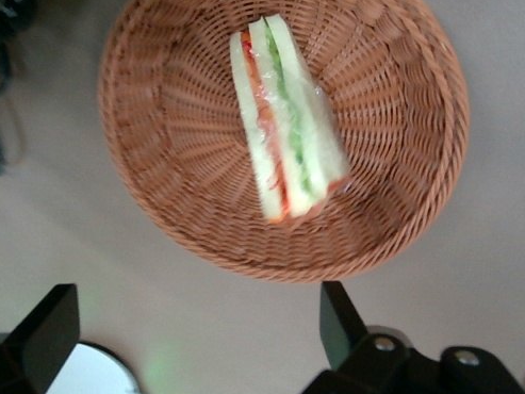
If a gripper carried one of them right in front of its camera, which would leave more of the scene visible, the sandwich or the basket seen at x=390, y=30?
The sandwich
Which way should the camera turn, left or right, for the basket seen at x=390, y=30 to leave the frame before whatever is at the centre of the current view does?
Left
